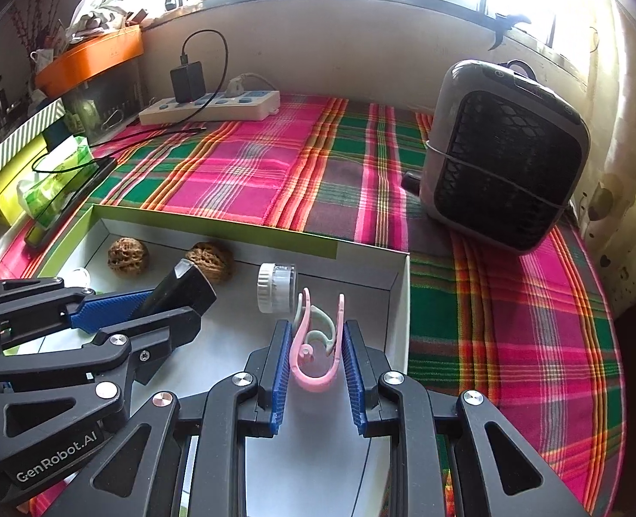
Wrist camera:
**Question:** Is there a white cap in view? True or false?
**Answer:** True

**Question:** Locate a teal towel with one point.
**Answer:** No teal towel in view

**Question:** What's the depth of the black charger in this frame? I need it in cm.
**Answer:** 31.1

